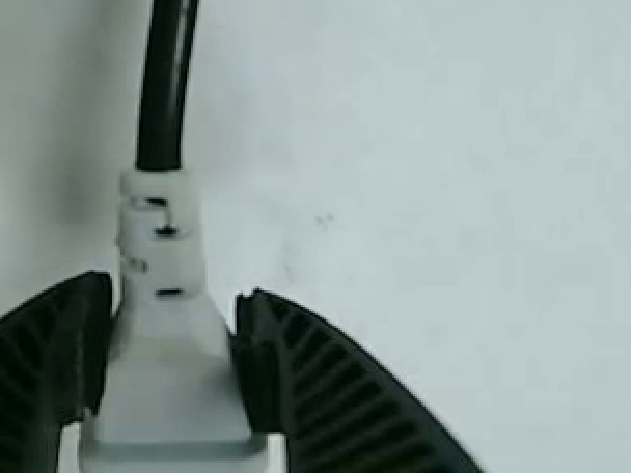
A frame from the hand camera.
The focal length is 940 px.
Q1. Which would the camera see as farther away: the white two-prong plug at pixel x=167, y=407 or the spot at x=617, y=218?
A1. The spot at x=617, y=218 lies farther out.

